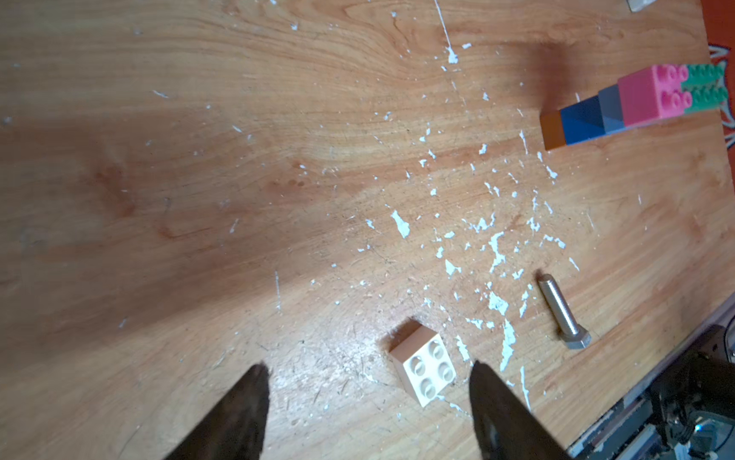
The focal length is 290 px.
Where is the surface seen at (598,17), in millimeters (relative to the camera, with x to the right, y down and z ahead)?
(268, -231, 322)

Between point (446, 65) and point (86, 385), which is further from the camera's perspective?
point (446, 65)

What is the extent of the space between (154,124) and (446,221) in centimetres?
19.6

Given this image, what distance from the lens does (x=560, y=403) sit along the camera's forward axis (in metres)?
0.27

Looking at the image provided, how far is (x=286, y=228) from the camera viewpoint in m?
0.17

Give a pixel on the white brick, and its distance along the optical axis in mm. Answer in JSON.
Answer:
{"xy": [423, 367], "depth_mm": 188}

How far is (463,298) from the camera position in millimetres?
230

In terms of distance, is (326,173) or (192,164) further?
(326,173)

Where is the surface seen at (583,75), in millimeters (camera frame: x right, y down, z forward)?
(236, -159, 306)

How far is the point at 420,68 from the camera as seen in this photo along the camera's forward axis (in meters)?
0.22

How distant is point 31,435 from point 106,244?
0.266 feet

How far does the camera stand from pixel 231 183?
0.534 feet

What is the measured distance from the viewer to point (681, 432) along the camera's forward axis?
34.0 centimetres

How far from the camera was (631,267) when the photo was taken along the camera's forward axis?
0.33 meters

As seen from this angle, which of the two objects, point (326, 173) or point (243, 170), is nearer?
point (243, 170)

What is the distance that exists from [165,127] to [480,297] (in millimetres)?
241

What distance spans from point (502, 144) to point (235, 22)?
22.2cm

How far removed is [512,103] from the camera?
259mm
